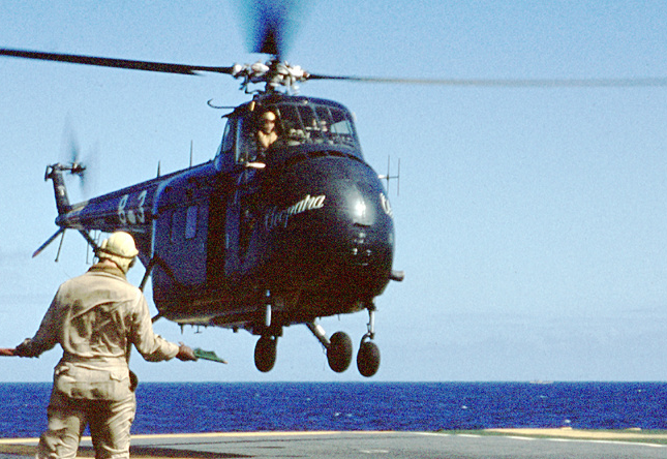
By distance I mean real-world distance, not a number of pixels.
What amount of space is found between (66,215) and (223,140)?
28.9 feet

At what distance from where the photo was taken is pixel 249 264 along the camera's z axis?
62.6 feet

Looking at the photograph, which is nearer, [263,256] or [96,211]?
[263,256]

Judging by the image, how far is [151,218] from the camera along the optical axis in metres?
22.3

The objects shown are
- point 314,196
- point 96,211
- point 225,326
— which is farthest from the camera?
point 96,211

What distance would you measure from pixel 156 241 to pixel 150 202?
0.91 metres

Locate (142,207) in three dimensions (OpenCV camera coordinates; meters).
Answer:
(-3.80, -0.44, 22.73)

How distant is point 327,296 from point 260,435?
870 centimetres

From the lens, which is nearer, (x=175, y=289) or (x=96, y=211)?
(x=175, y=289)

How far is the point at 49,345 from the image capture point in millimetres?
8513

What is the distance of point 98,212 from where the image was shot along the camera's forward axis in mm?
25208

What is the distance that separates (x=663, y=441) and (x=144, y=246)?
35.2 feet

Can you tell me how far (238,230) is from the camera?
19470mm

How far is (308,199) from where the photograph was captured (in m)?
17.8

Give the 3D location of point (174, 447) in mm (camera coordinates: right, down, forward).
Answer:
(-3047, 4167, 21983)

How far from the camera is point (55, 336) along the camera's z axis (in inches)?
335

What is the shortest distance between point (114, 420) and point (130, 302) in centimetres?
87

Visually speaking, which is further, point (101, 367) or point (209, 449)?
point (209, 449)

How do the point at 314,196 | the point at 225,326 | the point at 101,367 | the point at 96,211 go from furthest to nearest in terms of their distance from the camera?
the point at 96,211 > the point at 225,326 > the point at 314,196 > the point at 101,367

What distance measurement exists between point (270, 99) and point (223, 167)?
150cm

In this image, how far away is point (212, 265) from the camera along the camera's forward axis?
2023 centimetres

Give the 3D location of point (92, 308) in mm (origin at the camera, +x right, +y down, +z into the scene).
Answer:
(-1780, 586, 8444)

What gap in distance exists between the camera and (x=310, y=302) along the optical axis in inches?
742
